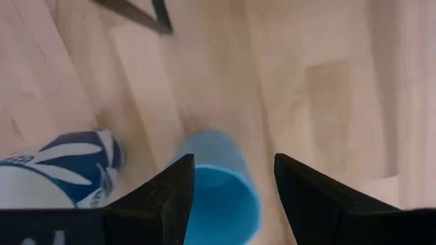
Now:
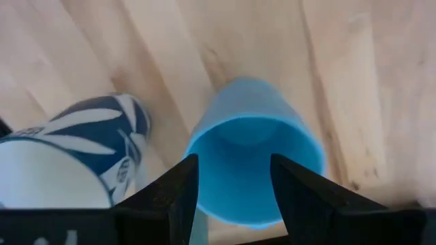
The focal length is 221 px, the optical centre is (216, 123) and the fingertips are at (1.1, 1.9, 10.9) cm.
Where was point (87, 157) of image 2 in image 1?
[67, 186]
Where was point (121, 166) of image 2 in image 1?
[95, 196]
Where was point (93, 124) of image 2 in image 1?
[76, 157]
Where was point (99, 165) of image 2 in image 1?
[77, 194]
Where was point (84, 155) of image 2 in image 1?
[65, 184]
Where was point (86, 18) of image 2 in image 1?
[85, 66]
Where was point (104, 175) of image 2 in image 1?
[80, 203]
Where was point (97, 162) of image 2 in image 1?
[75, 191]
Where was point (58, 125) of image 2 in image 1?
[46, 155]
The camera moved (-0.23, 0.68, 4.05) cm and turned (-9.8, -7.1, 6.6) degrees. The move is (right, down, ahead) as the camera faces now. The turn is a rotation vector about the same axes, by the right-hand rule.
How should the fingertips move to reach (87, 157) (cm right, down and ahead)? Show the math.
Match in image 1: (67, 186)
Lens distortion: small
Corrected for the turn = (67, 186) rotated by (9.8, 7.1, -6.6) degrees = (114, 157)
Shift in x = 114 - 87 = 27 px
Pixels from centre = 114 - 216 = -102 px
Depth = (focal length * move right - pixels from centre * move ahead) / shift = (221 * (-0.23) - (-102) * 4.05) / 27 = (-50.83 - (-413.1)) / 27 = 362.27 / 27 = 13.4 cm
Right of the camera = (x - centre x) * depth / focal length = (87 - 216) * 13.4 / 221 = -7.8 cm
Down from the camera = (y - centre y) * depth / focal length = (157 - 123) * 13.4 / 221 = 2.1 cm
From the fingertips = (right, down, depth) - fingertips = (-7.8, 2.1, 13.4) - (1.1, 1.9, 10.9) = (-8.9, 0.2, 2.5) cm
Would closing now pinch that exact spot? no
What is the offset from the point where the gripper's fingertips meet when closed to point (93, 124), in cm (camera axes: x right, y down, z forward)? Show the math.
Match in image 1: (76, 157)
Lens distortion: small
Corrected for the turn = (76, 157) rotated by (9.8, 7.1, -6.6) degrees = (116, 131)
Shift in x = 116 - 93 = 23 px
Pixels from centre = 116 - 216 = -100 px
Depth = (focal length * move right - pixels from centre * move ahead) / shift = (221 * (-0.23) - (-100) * 4.05) / 23 = (-50.83 - (-405)) / 23 = 354.17 / 23 = 15.4 cm
Right of the camera = (x - centre x) * depth / focal length = (93 - 216) * 15.4 / 221 = -8.6 cm
Down from the camera = (y - centre y) * depth / focal length = (124 - 123) * 15.4 / 221 = 0.1 cm
From the fingertips = (right, down, depth) - fingertips = (-8.6, 0.1, 15.4) - (1.1, 1.9, 10.9) = (-9.7, -1.8, 4.5) cm
Would closing now pinch that exact spot? no
